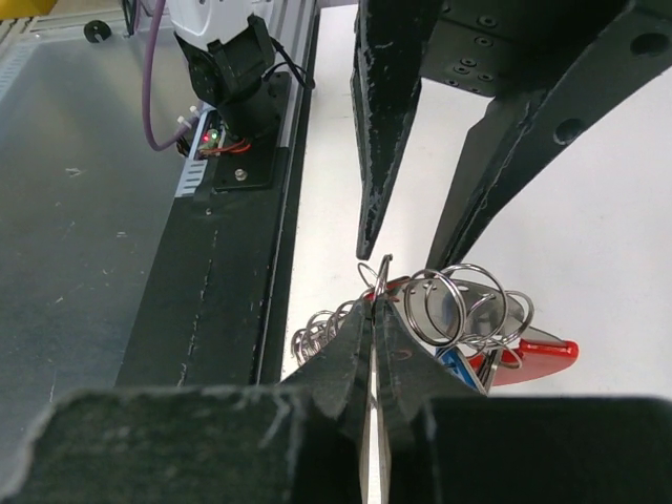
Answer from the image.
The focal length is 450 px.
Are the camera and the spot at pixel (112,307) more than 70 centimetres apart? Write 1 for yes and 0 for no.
0

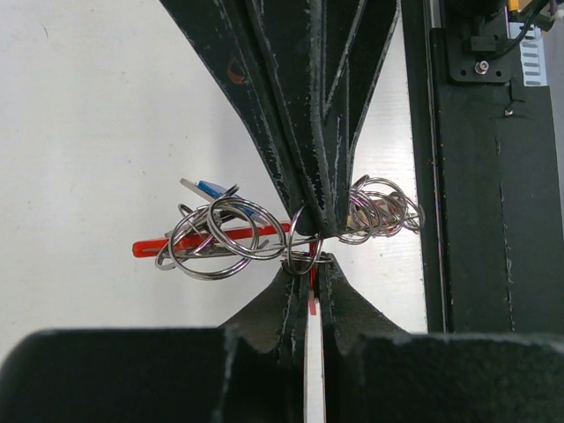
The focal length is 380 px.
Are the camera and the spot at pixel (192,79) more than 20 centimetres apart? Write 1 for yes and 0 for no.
1

